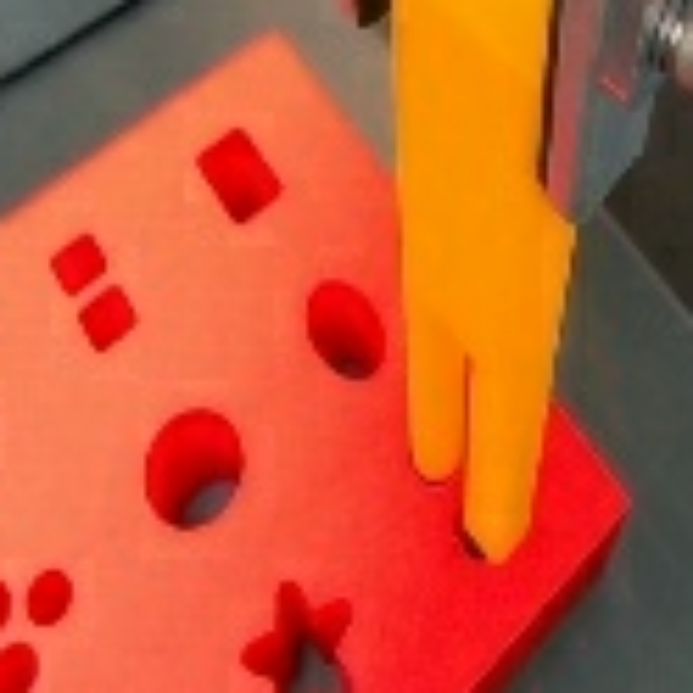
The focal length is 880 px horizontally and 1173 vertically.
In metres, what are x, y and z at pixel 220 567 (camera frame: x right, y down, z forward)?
(-0.042, 0.056, 0.310)

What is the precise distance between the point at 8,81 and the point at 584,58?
16.14 inches

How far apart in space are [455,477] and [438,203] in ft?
0.517

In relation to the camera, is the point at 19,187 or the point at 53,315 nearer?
the point at 53,315

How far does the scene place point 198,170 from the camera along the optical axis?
377 millimetres

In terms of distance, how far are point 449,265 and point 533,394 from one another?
1.28 inches

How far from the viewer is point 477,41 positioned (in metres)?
0.137

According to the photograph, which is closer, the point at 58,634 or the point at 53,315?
the point at 58,634

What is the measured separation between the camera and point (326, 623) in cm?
30.9

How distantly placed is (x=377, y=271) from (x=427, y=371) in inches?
5.18

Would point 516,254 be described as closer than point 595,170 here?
No

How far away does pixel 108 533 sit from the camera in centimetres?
31.8

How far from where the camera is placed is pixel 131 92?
1.483ft

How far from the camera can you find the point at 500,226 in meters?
0.158

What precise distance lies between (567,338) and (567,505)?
9.3cm

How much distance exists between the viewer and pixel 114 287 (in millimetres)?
357

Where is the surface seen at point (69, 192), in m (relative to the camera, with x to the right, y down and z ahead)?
(-0.115, -0.049, 0.376)

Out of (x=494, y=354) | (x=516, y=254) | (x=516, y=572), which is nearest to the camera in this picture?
(x=516, y=254)

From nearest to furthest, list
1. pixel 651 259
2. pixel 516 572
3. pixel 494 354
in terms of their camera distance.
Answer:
pixel 494 354 → pixel 516 572 → pixel 651 259

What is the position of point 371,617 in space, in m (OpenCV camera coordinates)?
(0.009, 0.068, 0.301)

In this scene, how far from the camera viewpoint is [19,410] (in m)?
0.338

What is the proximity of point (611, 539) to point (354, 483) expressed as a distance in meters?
0.096

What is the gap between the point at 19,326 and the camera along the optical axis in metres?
0.352
